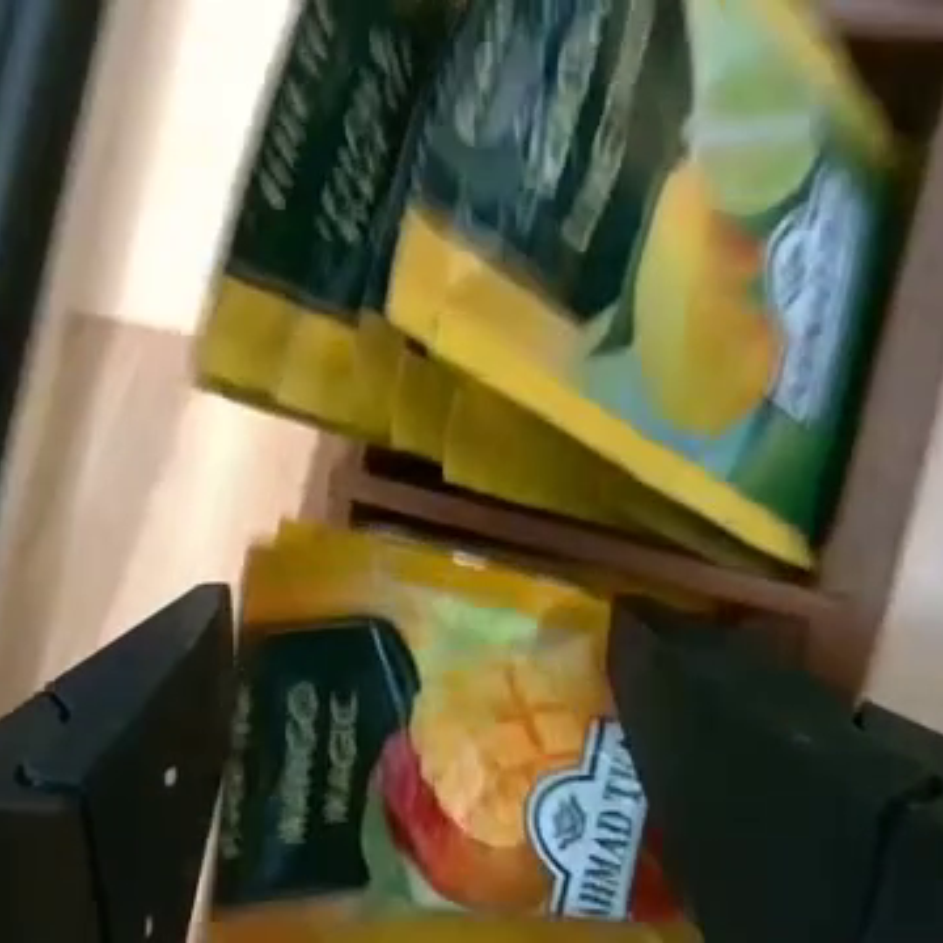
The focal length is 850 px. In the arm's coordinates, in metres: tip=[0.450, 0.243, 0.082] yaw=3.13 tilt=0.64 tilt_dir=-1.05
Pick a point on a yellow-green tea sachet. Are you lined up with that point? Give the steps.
Yellow-green tea sachet: pixel (412, 760)
Spot straight below the gripper: (433, 627)
Error right in the image: about -0.002 m
Error up in the image: about -0.016 m
Image right, in the arm's axes = (cos(yaw), sin(yaw)) = (cos(3.13), sin(3.13)) = (-1.000, 0.012)
Image up, in the arm's axes = (-sin(yaw), cos(yaw)) = (-0.012, -1.000)
Move = error right * image right + error up * image up = -0.002 * (-1.000, 0.012) + (-0.016) * (-0.012, -1.000) = (0.002, 0.016) m
Goal = tip + move = (0.450, 0.243) + (0.002, 0.016) = (0.452, 0.259) m
Length of the move = sqrt(0.002^2 + 0.016^2) = 0.016 m
Lined up (within 0.02 m)? 0.016 < 0.02, so yes
